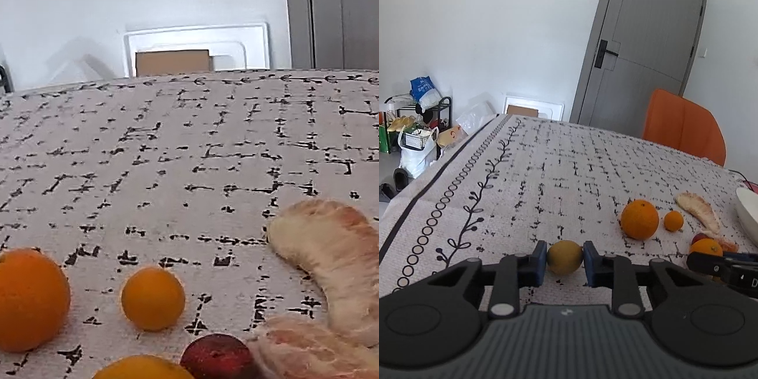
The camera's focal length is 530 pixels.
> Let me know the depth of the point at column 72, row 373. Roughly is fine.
~0.19 meters.
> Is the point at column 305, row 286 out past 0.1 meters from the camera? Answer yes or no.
Yes.
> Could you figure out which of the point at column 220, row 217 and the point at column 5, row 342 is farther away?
The point at column 220, row 217.
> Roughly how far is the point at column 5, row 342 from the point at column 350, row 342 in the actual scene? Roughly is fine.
~0.13 meters.
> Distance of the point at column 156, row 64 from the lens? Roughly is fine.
~1.73 meters.
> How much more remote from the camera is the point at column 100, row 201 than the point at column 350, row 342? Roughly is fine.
~0.12 meters.
